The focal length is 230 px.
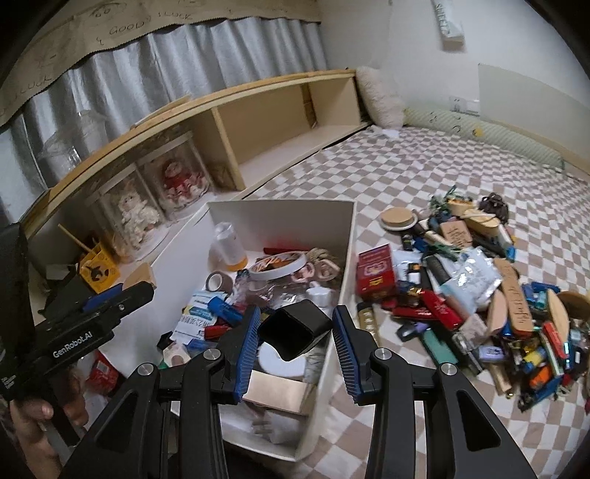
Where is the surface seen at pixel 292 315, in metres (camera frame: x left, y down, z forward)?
(0.002, 0.030, 0.110)

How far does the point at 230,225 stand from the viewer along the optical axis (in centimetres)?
36.0

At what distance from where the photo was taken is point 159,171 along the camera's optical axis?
522 mm

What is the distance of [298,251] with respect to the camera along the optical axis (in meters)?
0.370

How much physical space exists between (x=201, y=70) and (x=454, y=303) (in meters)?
1.003

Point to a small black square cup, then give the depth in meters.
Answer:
(295,328), 0.108 meters

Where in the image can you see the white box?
(347, 236)

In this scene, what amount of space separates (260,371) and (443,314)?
235 mm

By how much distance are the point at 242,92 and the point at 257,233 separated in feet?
1.309

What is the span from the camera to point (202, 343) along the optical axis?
260 millimetres

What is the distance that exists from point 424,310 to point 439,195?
14.45 inches

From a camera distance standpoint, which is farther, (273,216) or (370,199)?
(370,199)

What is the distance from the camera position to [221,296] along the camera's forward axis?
0.328 meters

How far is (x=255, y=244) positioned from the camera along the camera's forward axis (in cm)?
41.6

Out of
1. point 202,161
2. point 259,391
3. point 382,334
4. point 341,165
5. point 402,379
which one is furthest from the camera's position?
point 341,165

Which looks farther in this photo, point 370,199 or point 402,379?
point 370,199

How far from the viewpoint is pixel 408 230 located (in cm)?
41.2

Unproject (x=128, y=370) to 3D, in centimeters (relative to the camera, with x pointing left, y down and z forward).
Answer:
(23.5, 16.3, 22.3)

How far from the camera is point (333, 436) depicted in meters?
0.189
